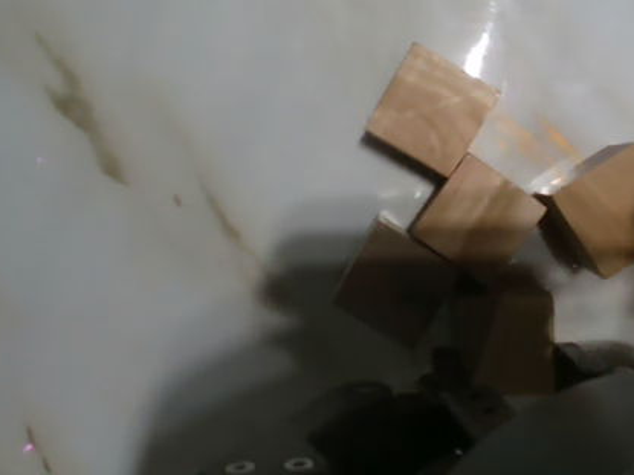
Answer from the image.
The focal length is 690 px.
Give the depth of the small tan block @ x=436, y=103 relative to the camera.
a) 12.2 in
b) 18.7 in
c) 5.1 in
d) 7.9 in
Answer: d
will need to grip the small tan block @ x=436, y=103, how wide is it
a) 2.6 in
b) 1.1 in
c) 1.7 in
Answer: b
